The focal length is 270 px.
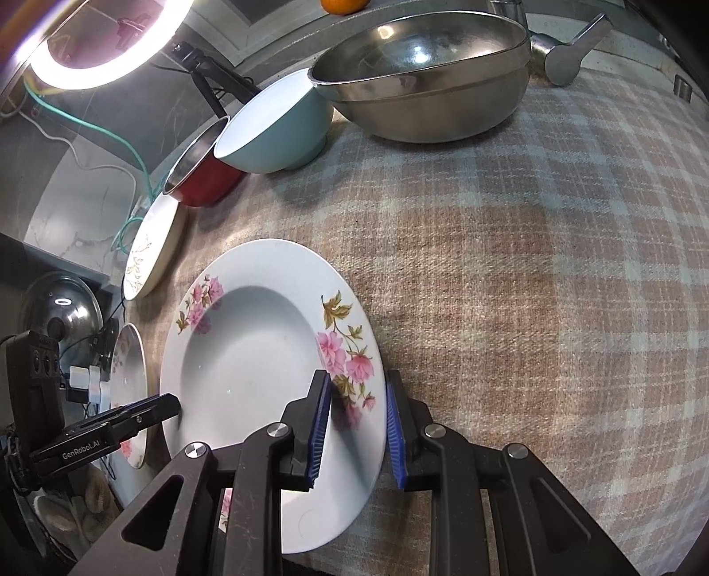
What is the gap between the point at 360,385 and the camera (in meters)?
0.115

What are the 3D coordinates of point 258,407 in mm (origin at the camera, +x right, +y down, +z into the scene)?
(-62, 64, 160)

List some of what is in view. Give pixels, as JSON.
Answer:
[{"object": "steel bowl", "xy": [425, 75]}]

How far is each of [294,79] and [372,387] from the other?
0.804 ft

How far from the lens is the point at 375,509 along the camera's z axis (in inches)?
4.69

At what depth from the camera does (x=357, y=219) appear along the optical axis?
165 millimetres

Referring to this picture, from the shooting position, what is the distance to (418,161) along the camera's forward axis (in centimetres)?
15.8

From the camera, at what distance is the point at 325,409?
0.325ft

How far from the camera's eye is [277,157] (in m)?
0.171

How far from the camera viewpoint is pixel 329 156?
0.194 meters

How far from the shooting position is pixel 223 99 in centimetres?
33.9

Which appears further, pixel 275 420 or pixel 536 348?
pixel 275 420

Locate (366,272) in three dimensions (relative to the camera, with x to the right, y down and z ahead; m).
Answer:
(0.006, -0.020, 0.154)

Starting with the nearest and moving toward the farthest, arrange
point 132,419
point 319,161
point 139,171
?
point 132,419
point 319,161
point 139,171

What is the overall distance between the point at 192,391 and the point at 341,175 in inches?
7.92

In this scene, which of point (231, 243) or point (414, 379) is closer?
point (414, 379)

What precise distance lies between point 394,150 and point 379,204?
0.048 metres

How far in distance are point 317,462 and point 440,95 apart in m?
0.156
